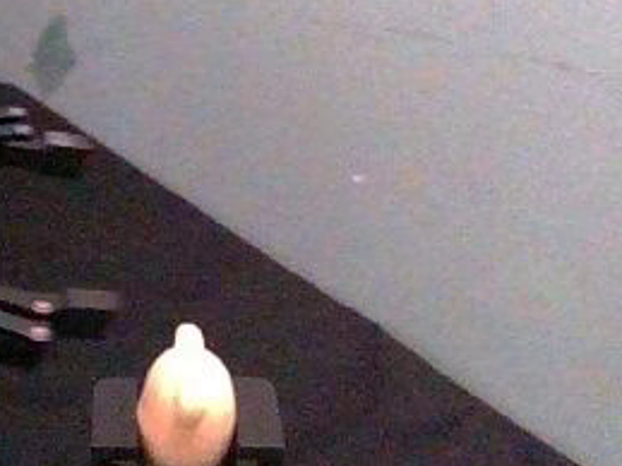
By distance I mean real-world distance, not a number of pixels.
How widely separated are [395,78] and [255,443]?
401mm

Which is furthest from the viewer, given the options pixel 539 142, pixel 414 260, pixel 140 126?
pixel 140 126

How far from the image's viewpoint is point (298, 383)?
0.49m

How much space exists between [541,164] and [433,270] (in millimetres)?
89

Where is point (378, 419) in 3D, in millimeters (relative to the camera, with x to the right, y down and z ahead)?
(30, 88, 482)

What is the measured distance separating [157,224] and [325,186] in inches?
4.64

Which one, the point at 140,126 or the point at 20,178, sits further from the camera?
the point at 140,126

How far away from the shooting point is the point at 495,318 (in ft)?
1.69

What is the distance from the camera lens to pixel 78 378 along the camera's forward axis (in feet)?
1.50

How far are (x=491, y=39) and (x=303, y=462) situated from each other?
0.730 ft

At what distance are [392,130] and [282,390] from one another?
15.5 cm

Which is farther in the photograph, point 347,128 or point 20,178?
point 20,178

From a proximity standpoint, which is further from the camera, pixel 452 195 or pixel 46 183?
pixel 46 183

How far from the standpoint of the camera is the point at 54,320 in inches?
11.89

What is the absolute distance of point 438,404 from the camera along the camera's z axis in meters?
0.50

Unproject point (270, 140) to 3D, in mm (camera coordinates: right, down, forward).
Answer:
(-26, -59, 603)

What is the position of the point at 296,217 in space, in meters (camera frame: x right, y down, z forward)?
(-0.010, -0.010, 0.599)

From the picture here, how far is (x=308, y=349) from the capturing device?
52.3 cm

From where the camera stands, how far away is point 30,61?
2.585ft

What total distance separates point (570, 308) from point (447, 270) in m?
0.07

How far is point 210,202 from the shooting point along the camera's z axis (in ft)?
2.14

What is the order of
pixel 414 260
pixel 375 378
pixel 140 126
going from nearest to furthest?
pixel 375 378 → pixel 414 260 → pixel 140 126

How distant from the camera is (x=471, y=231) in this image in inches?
20.27
